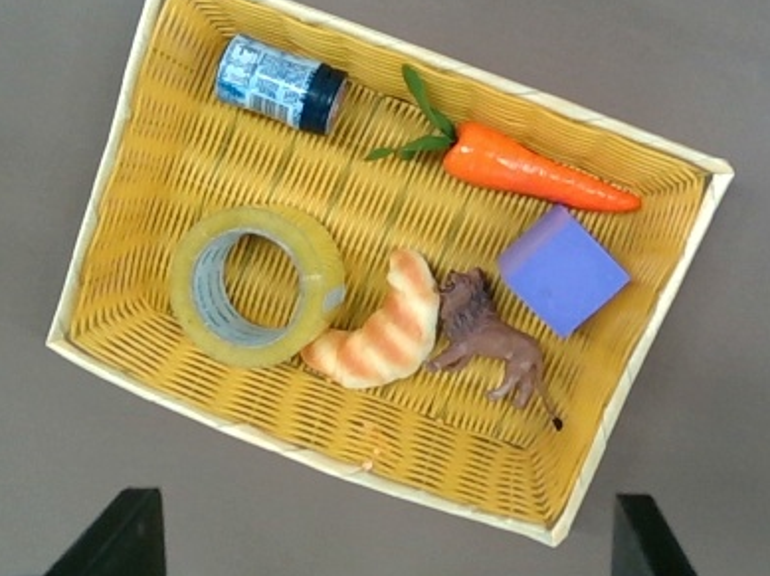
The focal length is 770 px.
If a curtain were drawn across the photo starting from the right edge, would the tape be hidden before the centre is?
no

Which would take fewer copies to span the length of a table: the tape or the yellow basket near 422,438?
the yellow basket

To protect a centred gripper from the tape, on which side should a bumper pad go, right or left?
left

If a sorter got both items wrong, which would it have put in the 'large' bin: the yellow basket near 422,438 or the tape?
the tape

